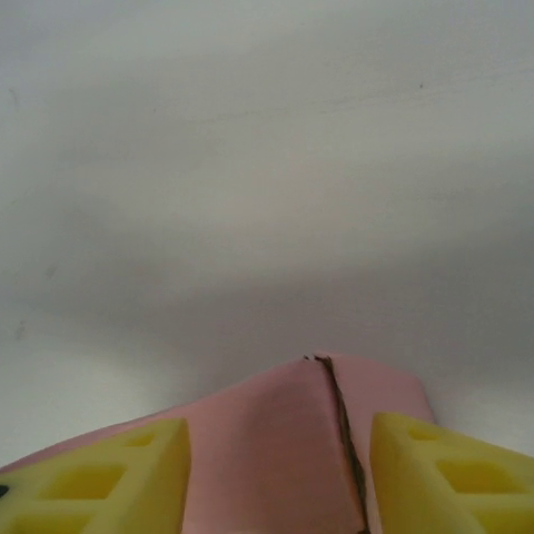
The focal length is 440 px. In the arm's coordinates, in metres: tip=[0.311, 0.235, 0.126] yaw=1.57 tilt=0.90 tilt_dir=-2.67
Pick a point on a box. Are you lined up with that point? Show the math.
Box: pixel (258, 473)
Going straight down, the gripper lands at: (404, 419)
Error right in the picture ≈ -0.068 m
Error up in the picture ≈ -0.024 m
Picture right, in the arm's axes = (cos(yaw), sin(yaw)) = (cos(1.57), sin(1.57)) = (0.001, 1.000)
Picture up, in the arm's axes = (-sin(yaw), cos(yaw)) = (-1.000, 0.001)
Move = error right × picture right + error up × picture up = -0.068 × (0.001, 1.000) + (-0.024) × (-1.000, 0.001) = (0.024, -0.068) m
Target = tip + move = (0.311, 0.235) + (0.024, -0.068) = (0.335, 0.167) m
Distance to move = √(0.024² + (-0.068)²) = 0.072 m
Lined up (within 0.02 m)? 0.072 ≥ 0.02, so no
